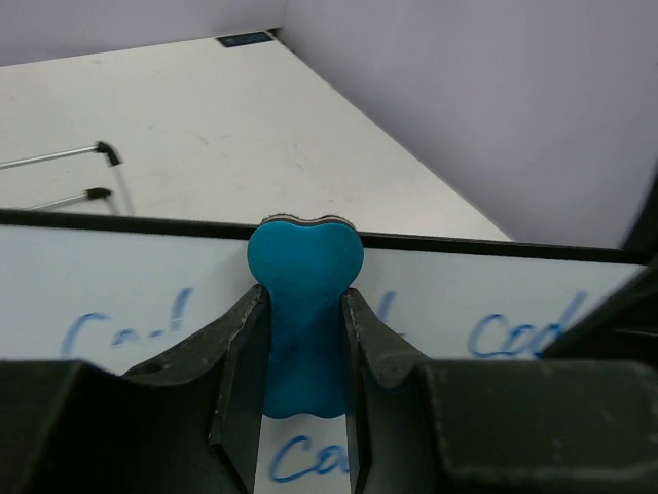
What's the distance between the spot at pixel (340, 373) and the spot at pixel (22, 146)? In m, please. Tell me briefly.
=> Estimated: 0.497 m.
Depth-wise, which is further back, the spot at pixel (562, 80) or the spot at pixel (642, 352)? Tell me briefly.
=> I think the spot at pixel (562, 80).
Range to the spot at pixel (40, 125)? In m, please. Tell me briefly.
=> Roughly 0.482 m.
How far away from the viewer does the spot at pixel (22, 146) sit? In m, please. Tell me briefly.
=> It's about 0.456 m away.
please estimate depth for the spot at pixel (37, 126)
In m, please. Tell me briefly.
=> The spot at pixel (37, 126) sits about 0.479 m away.
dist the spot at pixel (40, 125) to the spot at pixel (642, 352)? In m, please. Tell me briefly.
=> About 0.602 m.
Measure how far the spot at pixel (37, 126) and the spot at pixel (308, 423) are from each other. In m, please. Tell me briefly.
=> 0.509 m or so.
